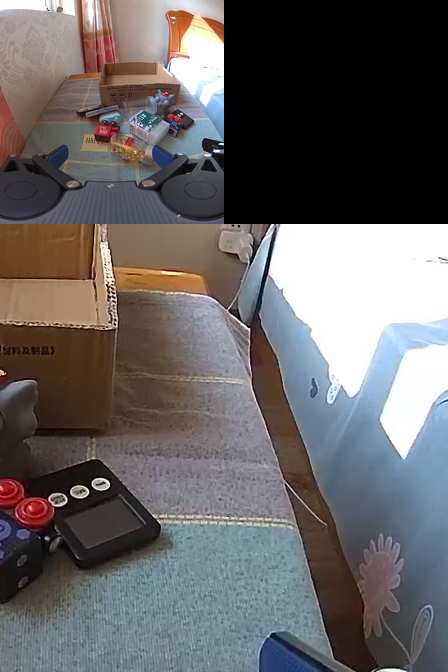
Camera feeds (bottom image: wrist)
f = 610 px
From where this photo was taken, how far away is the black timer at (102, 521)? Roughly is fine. 333mm.
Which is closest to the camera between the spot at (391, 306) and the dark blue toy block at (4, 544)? The dark blue toy block at (4, 544).
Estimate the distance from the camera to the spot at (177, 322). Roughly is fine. 564mm.
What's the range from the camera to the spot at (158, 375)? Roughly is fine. 482mm.
